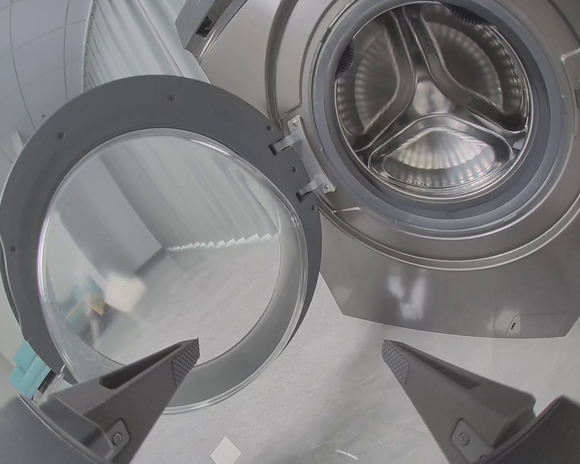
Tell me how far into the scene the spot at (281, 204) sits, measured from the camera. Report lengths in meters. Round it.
Roughly 0.27 meters
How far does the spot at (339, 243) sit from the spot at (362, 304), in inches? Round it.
Roughly 8 inches
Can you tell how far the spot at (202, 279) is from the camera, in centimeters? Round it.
Roughly 138 centimeters
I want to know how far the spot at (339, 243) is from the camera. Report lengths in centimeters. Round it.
Roughly 38 centimeters
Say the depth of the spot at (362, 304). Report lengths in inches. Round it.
Roughly 18 inches
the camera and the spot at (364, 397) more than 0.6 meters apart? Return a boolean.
False
